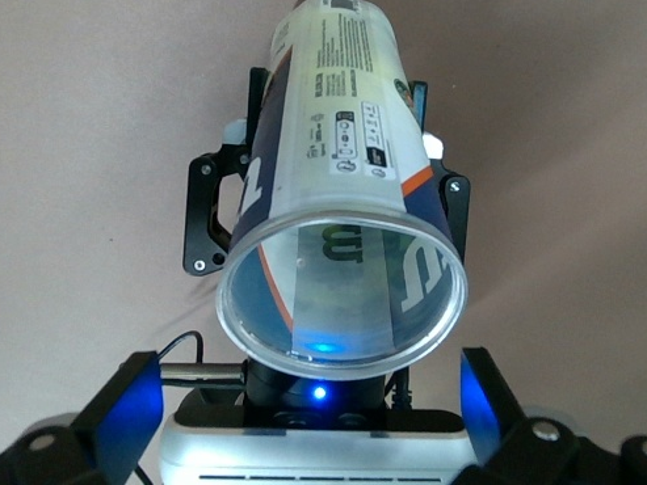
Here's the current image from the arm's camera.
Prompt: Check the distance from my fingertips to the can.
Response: 6.0 cm

